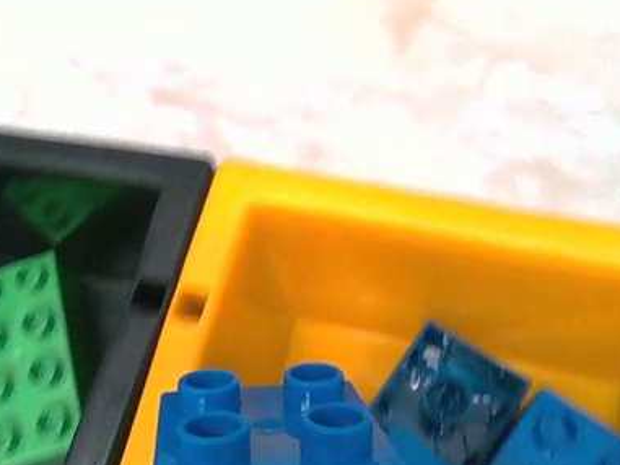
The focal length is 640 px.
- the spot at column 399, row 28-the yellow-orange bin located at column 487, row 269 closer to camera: yellow-orange bin located at column 487, row 269
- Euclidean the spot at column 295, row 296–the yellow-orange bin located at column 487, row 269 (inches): 2.5
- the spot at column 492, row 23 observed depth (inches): 9.8
